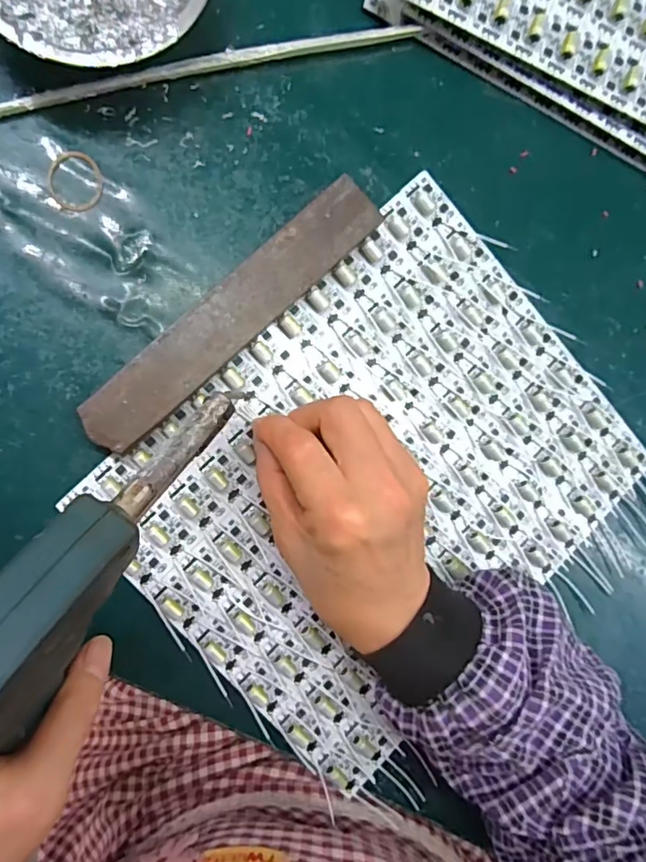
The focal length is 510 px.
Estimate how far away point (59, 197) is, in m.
0.273
